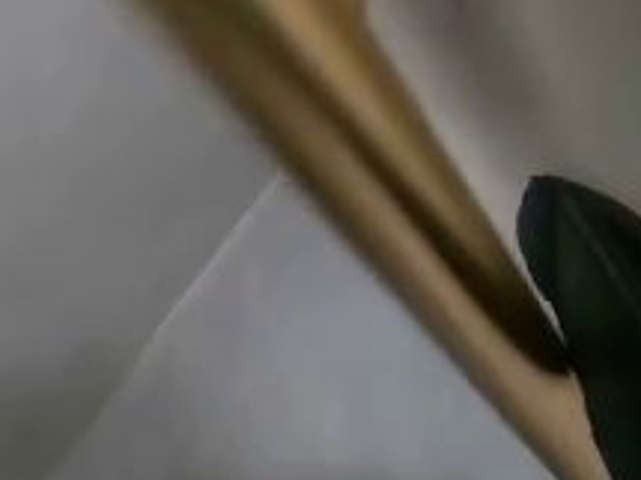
depth to point (207, 457) = 840mm
point (323, 460) camera range = 798mm
point (84, 90) range from camera = 692mm
camera-to-point (162, 436) distance = 865mm
d(point (79, 1), point (207, 457)) = 405mm
